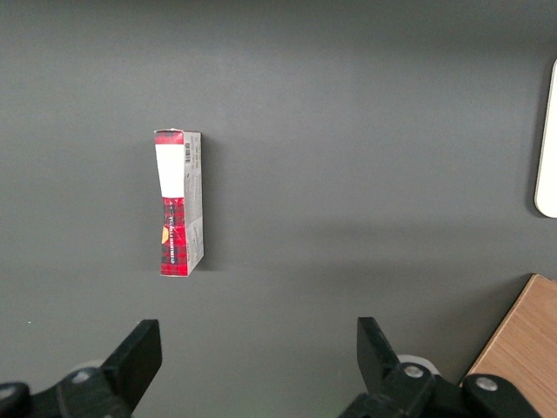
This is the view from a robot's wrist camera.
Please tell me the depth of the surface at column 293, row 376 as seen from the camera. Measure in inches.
24.5 inches.
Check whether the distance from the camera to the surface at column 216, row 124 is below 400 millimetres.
no
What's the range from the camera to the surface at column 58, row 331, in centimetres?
59.9 centimetres from the camera.
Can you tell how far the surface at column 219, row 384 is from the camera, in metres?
Roughly 0.626 metres from the viewpoint.
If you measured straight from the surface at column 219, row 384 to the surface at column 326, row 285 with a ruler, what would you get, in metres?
Straight line: 0.277 metres.
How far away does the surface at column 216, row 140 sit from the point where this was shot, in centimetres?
I'd say 52.7 centimetres.
